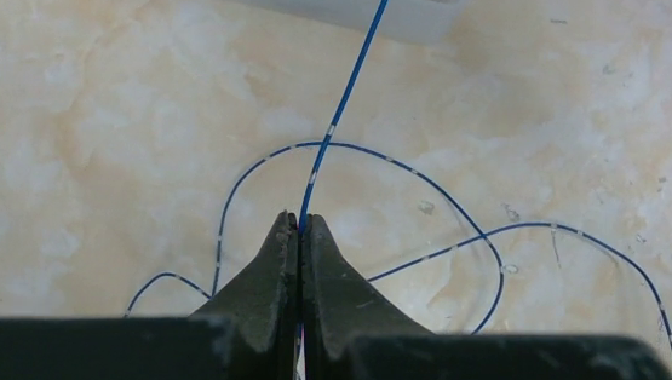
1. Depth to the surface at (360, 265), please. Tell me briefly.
25.0 cm or so.
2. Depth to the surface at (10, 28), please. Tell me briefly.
25.5 cm or so.
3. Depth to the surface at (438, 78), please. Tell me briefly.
24.7 cm or so.
